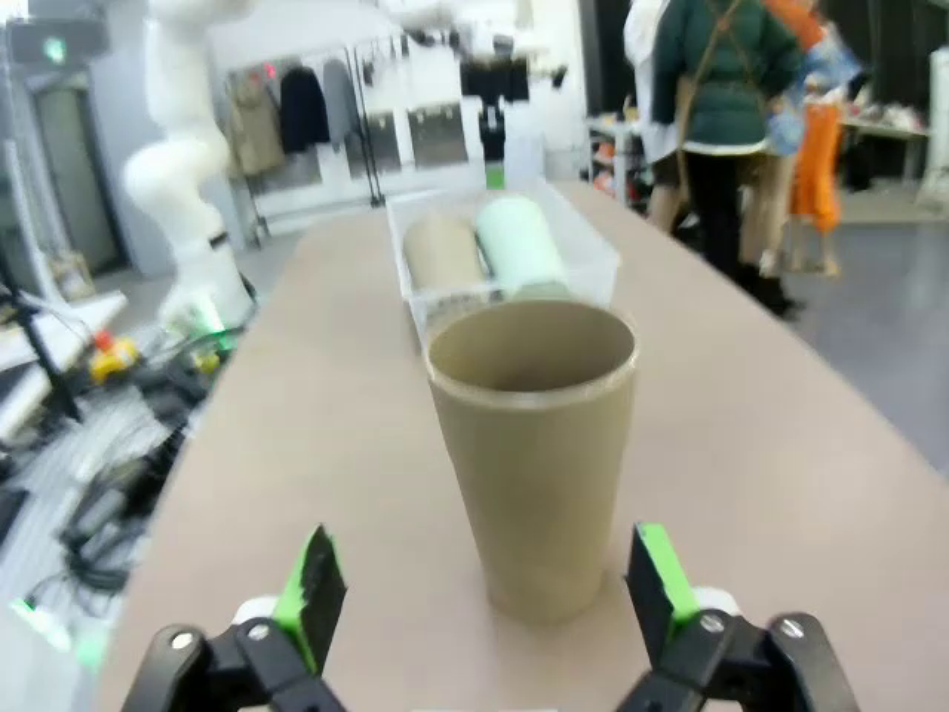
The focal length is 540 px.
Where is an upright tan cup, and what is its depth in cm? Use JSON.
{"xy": [534, 447], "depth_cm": 18.5}
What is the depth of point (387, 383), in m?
0.49
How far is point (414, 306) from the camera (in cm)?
47.7
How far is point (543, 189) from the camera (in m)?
0.68
